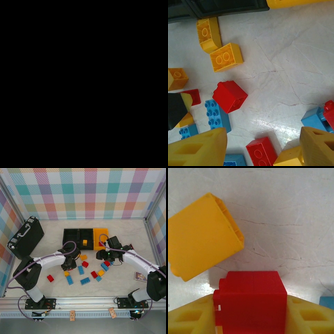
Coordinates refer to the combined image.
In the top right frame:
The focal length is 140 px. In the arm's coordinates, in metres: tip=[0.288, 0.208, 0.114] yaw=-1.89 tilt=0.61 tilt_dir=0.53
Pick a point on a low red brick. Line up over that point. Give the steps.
Low red brick: pixel (262, 150)
Going straight down, the gripper lands at: (298, 104)
Offset right in the picture ≈ -0.048 m
Offset up in the picture ≈ -0.069 m
Picture right, in the arm's axes = (cos(yaw), sin(yaw)) = (cos(-1.89), sin(-1.89)) = (-0.314, -0.949)
Picture up, in the arm's axes = (-sin(yaw), cos(yaw)) = (0.949, -0.314)
Move = offset right * picture right + offset up * picture up = -0.048 * (-0.314, -0.949) + (-0.069) * (0.949, -0.314) = (-0.050, 0.067) m
New position = tip + move = (0.288, 0.208) + (-0.050, 0.067) = (0.238, 0.275) m
Length of the move = sqrt((-0.050)^2 + 0.067^2) = 0.084 m
Already lined up (within 0.02 m)? 0.084 >= 0.02, so no
